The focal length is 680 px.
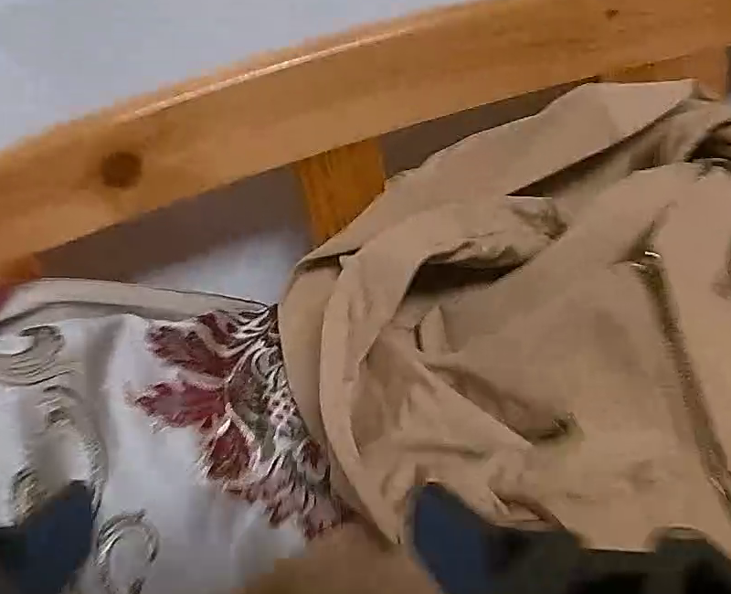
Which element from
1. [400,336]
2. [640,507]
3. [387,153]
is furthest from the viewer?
[387,153]

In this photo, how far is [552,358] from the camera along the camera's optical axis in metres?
0.265

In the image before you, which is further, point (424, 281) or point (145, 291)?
point (145, 291)

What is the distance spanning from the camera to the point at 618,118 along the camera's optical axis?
0.340m

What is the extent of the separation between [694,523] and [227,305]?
0.268 meters

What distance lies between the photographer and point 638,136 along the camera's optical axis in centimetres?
34.6

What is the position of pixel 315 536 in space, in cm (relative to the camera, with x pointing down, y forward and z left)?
(10.9, 29.5, 2.1)

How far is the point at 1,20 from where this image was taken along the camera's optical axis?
31.7 cm

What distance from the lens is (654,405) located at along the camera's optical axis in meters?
0.262

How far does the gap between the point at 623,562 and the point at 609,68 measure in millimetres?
350

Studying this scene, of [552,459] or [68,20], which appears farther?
[68,20]

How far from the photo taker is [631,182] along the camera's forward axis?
0.299 metres

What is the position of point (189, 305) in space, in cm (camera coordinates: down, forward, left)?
(0.5, 36.5, 9.7)

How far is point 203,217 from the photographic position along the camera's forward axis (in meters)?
0.367

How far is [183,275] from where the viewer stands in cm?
37.8

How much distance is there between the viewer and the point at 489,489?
0.265 metres

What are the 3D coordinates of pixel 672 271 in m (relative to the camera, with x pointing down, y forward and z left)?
(-0.012, 0.273, -0.134)

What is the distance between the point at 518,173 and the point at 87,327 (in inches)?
9.19

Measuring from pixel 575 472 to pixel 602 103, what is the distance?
19.8cm

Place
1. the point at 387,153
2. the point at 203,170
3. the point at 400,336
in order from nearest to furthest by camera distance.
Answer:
the point at 400,336
the point at 203,170
the point at 387,153

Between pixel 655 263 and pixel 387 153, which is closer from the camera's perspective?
pixel 655 263

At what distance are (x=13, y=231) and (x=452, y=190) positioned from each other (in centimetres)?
22.4

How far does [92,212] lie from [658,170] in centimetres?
28.5
